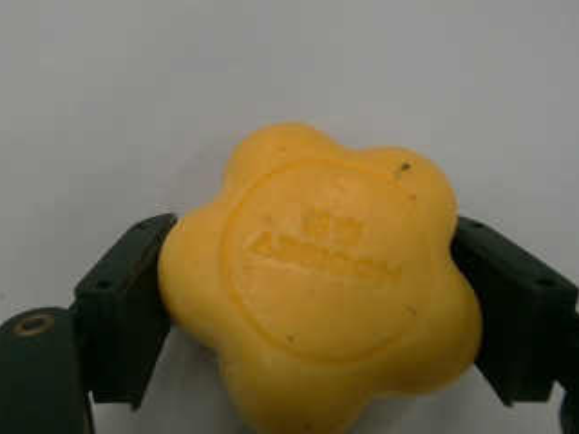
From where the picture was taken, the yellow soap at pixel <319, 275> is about 7 cm away.
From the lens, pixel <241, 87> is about 12 cm away.
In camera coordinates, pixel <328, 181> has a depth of 7 cm.
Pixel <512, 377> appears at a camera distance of 7 cm.
